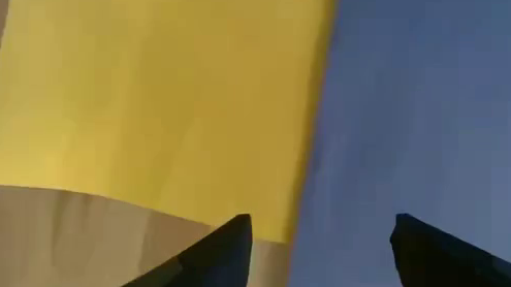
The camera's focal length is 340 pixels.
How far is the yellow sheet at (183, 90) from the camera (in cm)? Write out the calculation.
True size ~ 13.7 cm
Edge pixels: (0, 55), (312, 115)
Size in the image = sqrt((312 - 0)**2 + (115 - 55)**2) = 318 px
Depth = focal length * true size / size in the image = 340 * 13.7 / 318 = 14.6 cm
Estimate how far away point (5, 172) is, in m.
0.150
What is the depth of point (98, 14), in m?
0.141
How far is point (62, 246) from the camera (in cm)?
15.5
